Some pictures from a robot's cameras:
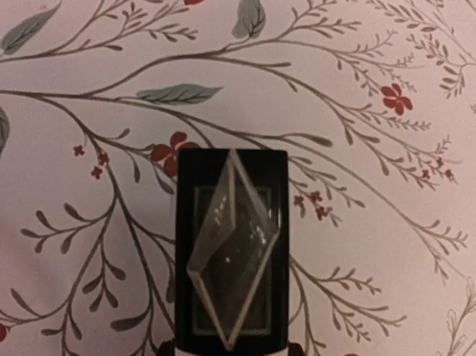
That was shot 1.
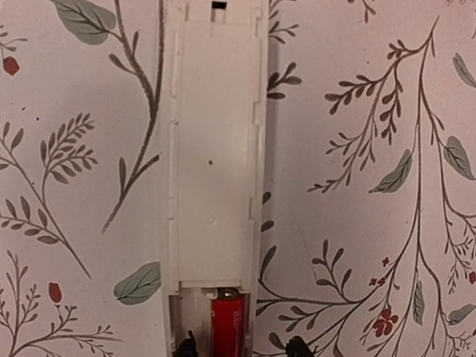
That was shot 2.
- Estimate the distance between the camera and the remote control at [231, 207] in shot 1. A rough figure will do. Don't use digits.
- Eight centimetres.
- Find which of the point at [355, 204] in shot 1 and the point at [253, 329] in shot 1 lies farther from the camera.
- The point at [355, 204] in shot 1.
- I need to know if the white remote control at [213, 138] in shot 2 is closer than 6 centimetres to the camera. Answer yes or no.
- No.
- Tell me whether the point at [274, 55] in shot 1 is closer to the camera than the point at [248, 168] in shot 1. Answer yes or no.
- No.
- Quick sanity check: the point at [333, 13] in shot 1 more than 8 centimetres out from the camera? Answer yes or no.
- Yes.
